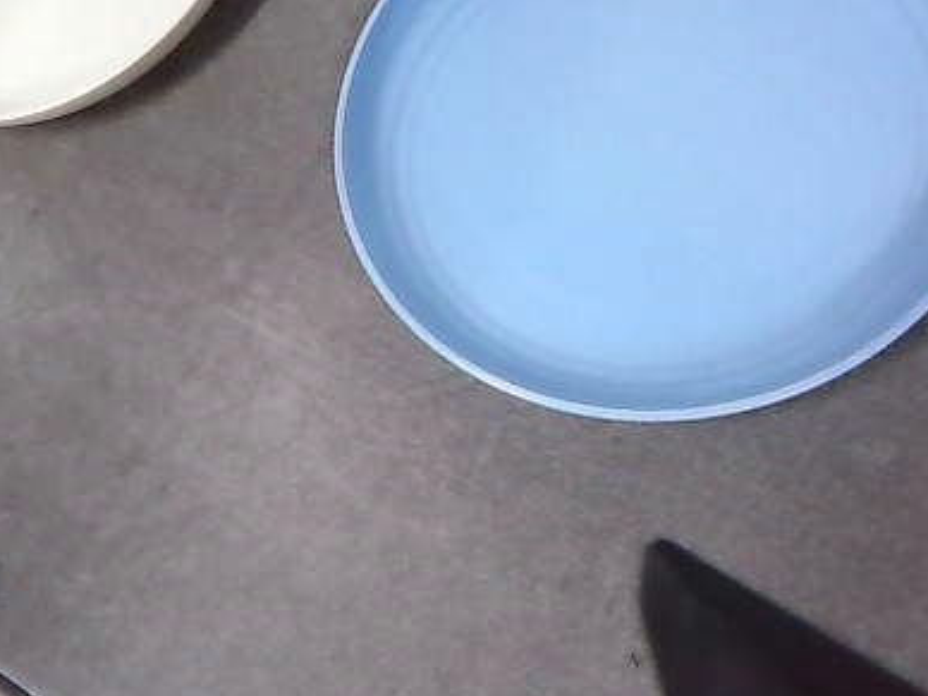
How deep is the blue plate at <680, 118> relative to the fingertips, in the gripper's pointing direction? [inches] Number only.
9.8
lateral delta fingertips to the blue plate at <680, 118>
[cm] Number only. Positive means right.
11.8
